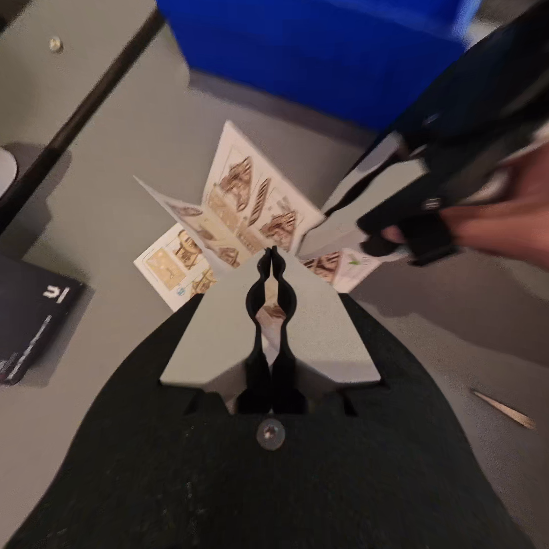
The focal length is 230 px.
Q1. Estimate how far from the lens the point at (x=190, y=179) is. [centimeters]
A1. I'd estimate 25.0 cm.

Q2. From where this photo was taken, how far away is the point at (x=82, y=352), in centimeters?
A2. It's roughly 21.5 cm from the lens.

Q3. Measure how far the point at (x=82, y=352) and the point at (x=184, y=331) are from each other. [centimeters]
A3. Estimated: 20.8 cm.

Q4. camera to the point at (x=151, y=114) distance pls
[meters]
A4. 0.267 m from the camera.

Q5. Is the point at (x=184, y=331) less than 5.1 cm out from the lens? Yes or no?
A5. no

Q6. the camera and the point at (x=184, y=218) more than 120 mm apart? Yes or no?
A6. yes

